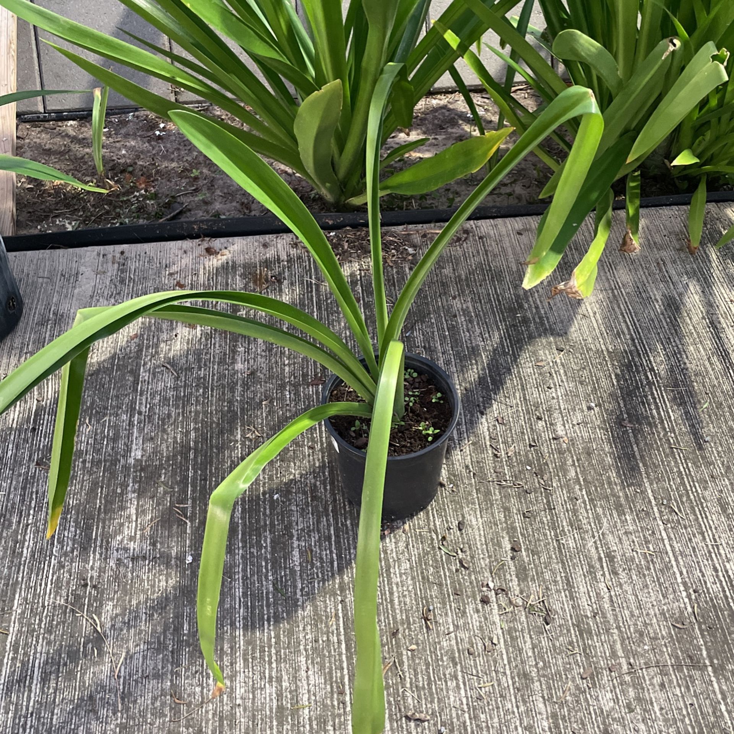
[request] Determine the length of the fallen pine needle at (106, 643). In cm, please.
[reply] 15 cm.
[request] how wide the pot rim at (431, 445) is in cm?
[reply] 17 cm.
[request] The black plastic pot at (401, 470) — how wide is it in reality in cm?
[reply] 16 cm.
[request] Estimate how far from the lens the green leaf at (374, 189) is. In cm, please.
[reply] 113 cm.
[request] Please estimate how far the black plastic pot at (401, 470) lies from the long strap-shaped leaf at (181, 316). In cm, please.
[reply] 34 cm.
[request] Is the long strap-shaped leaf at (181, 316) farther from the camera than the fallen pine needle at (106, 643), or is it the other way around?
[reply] The fallen pine needle.
